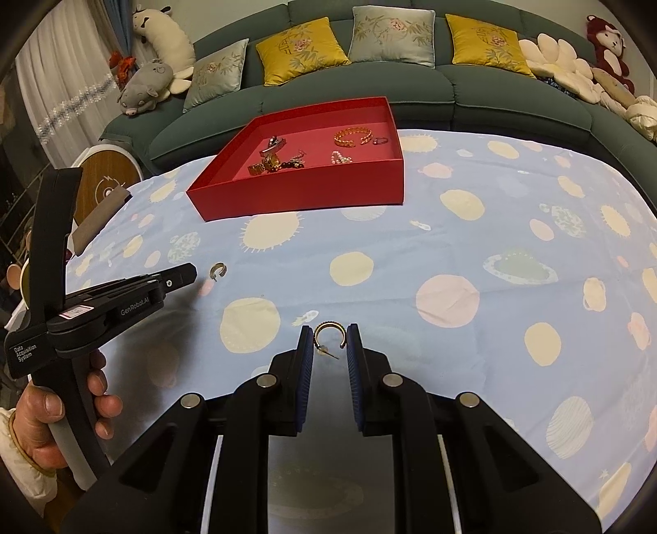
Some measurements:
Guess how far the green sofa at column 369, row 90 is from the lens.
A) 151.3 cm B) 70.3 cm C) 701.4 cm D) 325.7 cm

B) 70.3 cm

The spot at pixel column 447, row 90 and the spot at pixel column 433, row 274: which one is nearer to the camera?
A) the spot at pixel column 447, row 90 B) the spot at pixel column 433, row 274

B) the spot at pixel column 433, row 274

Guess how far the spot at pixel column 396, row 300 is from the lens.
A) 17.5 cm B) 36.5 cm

A) 17.5 cm

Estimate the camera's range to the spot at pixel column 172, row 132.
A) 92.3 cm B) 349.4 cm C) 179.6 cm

A) 92.3 cm

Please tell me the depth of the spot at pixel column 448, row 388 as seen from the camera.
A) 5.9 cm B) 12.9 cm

B) 12.9 cm

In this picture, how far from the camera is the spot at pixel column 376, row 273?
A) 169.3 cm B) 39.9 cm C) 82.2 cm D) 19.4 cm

D) 19.4 cm

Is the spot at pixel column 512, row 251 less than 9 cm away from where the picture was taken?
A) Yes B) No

B) No

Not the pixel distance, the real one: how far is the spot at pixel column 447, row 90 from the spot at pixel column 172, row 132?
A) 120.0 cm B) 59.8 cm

A) 120.0 cm

